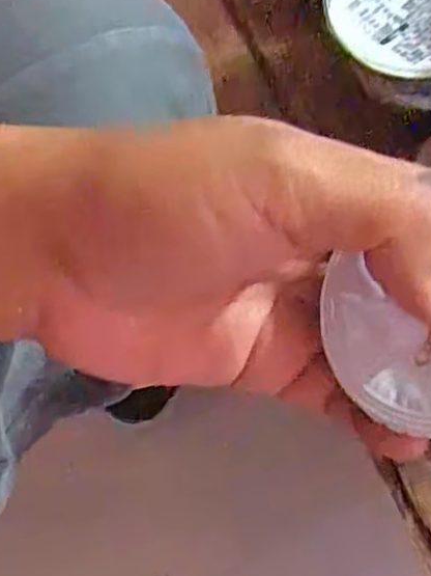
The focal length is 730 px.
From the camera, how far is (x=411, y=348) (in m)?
0.189

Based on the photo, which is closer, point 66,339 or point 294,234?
point 294,234

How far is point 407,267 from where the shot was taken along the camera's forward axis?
0.558 ft

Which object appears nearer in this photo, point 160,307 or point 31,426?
point 160,307

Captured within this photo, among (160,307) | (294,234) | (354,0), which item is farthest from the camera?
(354,0)

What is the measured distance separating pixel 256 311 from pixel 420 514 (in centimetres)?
11.6

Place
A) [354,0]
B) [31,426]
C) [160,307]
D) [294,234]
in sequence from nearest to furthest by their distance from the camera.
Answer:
[294,234], [160,307], [354,0], [31,426]

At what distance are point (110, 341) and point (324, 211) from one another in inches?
2.94

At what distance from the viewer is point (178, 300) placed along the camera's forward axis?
0.201 m

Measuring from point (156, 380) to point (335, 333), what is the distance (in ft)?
0.177

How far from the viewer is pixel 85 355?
0.206 m

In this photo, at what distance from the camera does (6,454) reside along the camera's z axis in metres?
0.329

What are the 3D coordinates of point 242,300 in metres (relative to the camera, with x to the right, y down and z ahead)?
(0.008, 0.004, 0.213)

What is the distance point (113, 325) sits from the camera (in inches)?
8.01

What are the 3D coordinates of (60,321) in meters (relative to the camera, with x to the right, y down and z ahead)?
(-0.042, 0.009, 0.203)

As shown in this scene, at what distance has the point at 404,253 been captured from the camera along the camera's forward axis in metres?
0.168

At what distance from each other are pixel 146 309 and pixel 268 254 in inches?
1.46

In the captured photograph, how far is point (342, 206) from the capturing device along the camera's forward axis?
0.162 meters

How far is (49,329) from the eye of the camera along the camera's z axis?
8.05 inches

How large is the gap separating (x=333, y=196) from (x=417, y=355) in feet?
0.174

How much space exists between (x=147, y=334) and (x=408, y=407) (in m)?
0.073

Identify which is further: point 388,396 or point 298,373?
point 298,373

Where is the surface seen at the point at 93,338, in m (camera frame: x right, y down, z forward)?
(-0.034, 0.014, 0.204)
